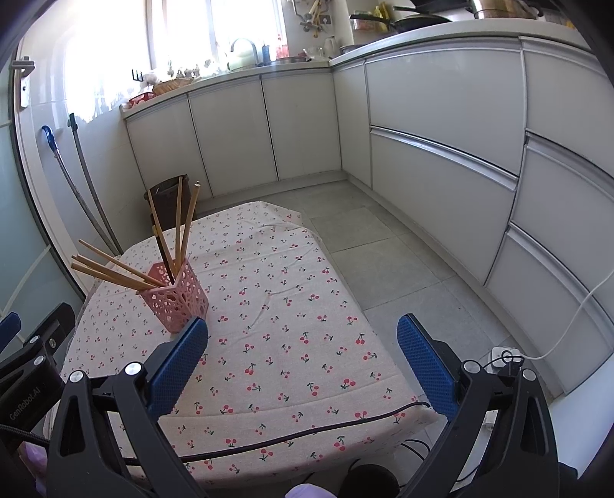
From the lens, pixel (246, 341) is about 32.4 cm away.
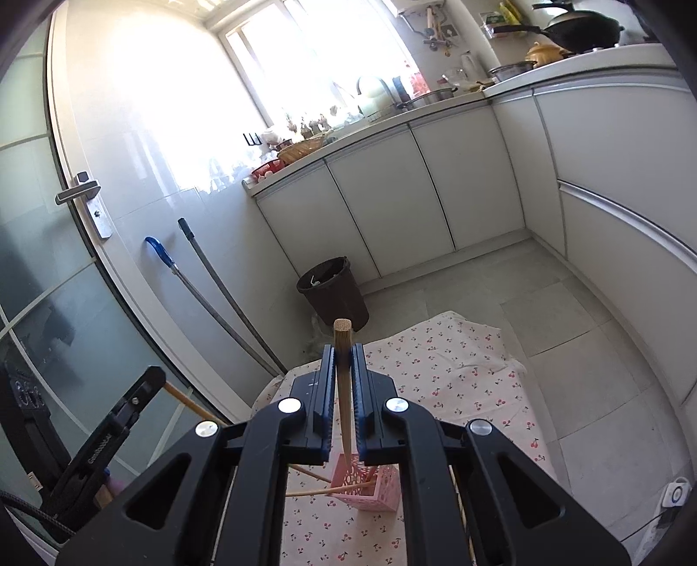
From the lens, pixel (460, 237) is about 120.7 cm away.
